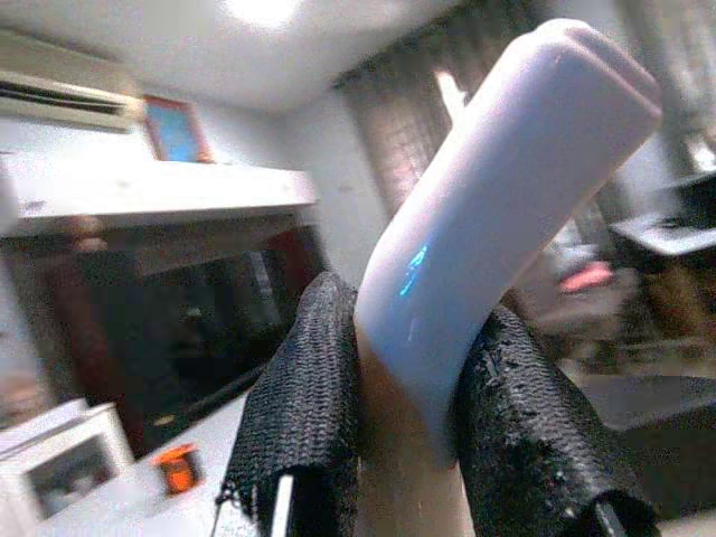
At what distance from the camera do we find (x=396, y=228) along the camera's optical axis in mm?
78

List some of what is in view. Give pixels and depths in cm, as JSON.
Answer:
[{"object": "dustpan grip", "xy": [505, 213], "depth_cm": 6.9}]

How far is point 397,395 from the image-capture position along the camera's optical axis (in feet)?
0.245

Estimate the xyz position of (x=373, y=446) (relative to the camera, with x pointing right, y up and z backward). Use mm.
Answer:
(2, -32, -78)

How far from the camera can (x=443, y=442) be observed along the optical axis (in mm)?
76

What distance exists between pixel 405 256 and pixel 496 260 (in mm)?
14

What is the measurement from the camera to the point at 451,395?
74 millimetres

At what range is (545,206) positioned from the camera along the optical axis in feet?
0.228

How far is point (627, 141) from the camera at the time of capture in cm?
6.9

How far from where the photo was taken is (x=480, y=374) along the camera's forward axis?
0.223 ft

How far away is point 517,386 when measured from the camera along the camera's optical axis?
6.2 cm

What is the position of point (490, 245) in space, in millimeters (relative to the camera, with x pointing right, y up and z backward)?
(20, 3, -70)

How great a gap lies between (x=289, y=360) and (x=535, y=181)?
0.150ft
